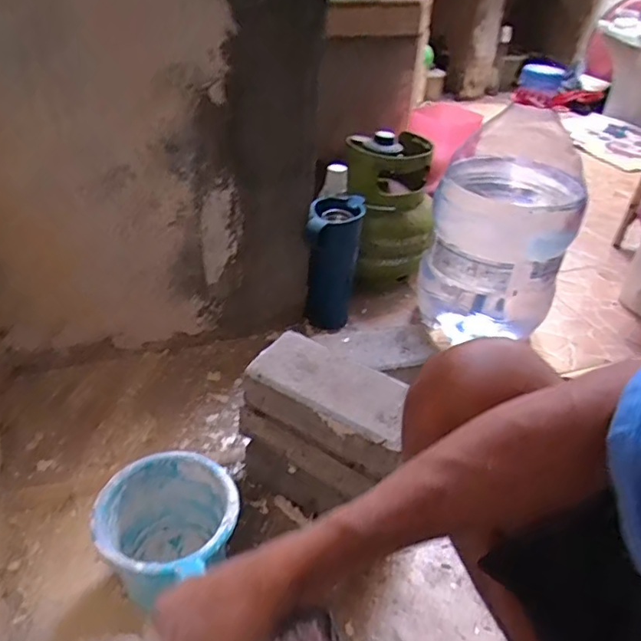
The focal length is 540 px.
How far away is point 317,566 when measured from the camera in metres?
0.326

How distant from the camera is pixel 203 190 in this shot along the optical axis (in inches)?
31.66

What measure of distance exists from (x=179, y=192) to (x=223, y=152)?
0.087 m

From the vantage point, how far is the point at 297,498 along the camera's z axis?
0.717 meters

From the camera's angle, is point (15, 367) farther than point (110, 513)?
Yes

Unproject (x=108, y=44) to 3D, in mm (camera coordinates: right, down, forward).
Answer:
(-253, -329, 647)

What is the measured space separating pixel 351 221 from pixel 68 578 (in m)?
0.648

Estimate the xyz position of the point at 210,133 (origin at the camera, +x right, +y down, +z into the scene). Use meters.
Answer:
(-0.156, -0.265, 0.772)

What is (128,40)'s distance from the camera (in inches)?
25.79

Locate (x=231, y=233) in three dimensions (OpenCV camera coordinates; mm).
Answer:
(-142, -138, 863)

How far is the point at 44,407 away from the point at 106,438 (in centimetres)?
10.5

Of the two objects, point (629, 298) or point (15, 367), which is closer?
point (15, 367)

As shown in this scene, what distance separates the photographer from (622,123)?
7.373 ft

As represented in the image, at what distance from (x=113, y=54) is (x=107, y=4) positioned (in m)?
0.054

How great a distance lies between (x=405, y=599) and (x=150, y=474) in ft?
1.082

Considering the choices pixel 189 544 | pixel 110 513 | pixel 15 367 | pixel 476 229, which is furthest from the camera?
pixel 476 229

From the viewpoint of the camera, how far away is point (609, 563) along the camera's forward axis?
1.123 ft

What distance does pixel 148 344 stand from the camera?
37.05 inches

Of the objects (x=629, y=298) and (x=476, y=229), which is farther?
(x=629, y=298)

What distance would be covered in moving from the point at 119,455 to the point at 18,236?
0.334 meters

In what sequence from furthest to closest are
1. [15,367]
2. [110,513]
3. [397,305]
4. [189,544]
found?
[397,305] > [15,367] > [189,544] > [110,513]

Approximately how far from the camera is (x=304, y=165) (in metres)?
0.867

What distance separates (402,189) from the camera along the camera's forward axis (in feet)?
3.625
